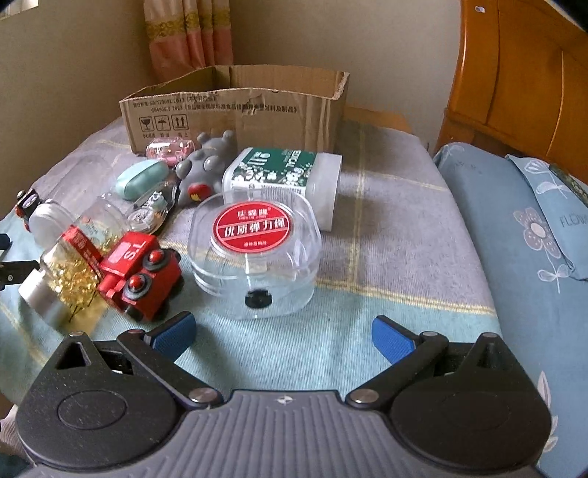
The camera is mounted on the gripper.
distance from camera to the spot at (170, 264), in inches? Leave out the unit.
6.1
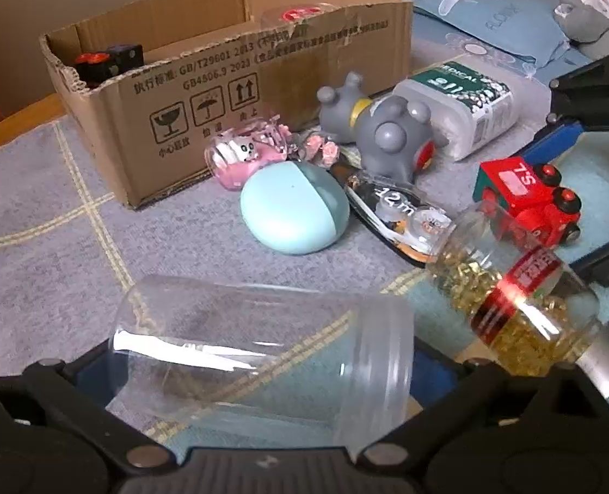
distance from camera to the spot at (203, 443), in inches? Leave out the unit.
5.2
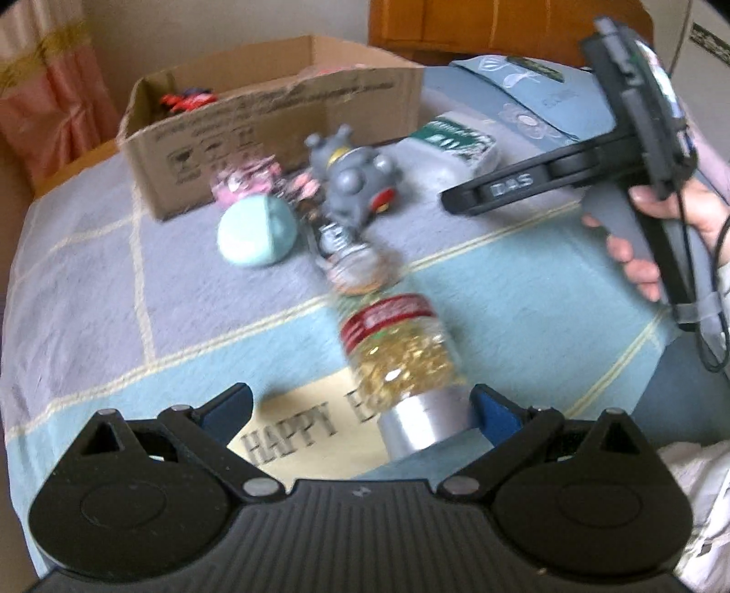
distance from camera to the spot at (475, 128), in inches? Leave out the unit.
9.6
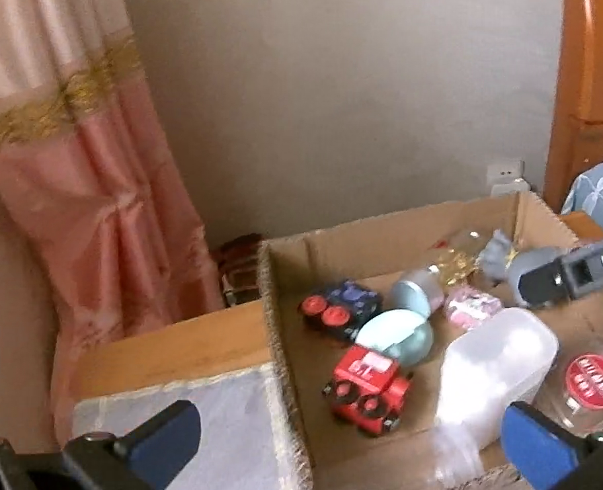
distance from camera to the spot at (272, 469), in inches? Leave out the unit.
12.4
